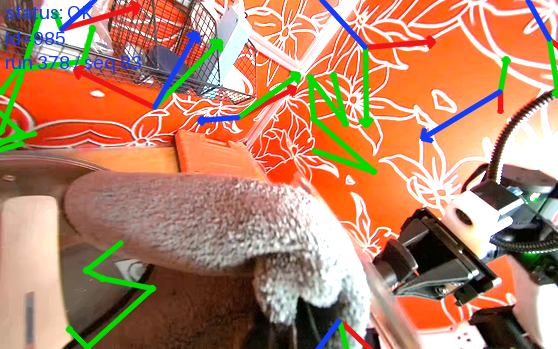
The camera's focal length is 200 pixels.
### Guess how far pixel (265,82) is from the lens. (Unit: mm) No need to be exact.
732 mm

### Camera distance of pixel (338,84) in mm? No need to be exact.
730 mm

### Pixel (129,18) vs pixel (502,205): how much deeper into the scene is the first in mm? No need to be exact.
149 mm

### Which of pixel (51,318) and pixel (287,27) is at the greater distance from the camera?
pixel (287,27)

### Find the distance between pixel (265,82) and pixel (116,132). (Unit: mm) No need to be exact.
483 mm

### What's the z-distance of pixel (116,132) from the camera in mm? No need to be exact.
499 mm

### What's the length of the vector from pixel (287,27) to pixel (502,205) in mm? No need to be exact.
628 mm

